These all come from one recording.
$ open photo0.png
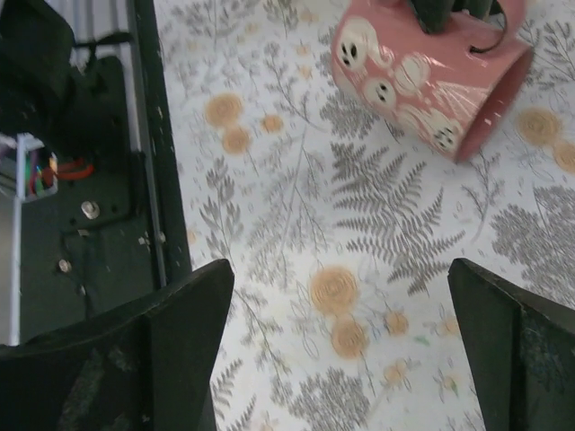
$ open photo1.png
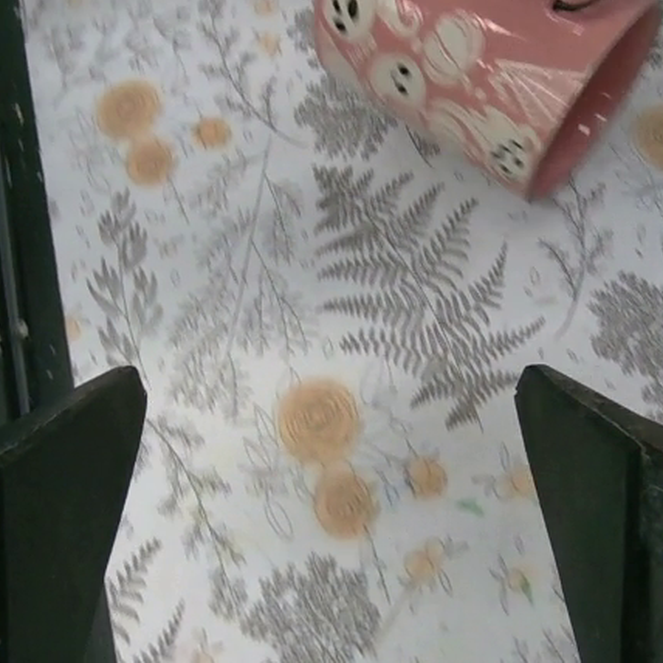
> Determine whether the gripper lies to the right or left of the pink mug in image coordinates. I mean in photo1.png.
left
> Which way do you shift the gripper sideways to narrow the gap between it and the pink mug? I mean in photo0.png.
right
